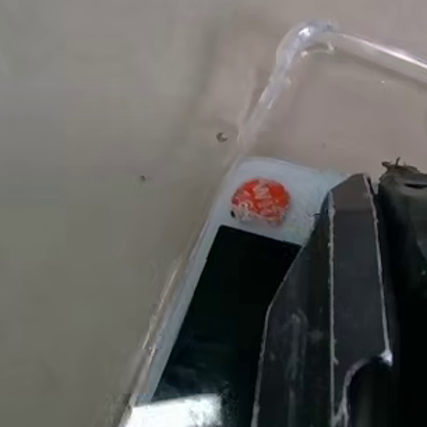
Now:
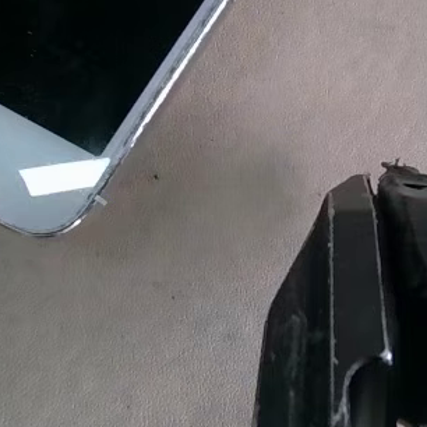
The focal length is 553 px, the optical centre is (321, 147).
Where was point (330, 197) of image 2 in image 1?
on the gripper
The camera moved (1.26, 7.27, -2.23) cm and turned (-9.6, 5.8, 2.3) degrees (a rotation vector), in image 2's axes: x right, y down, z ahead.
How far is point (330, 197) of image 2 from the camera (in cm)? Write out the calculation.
Match in image 1: it moves with the camera, so can't triangulate
Depth by eye ≈ 8.1 cm
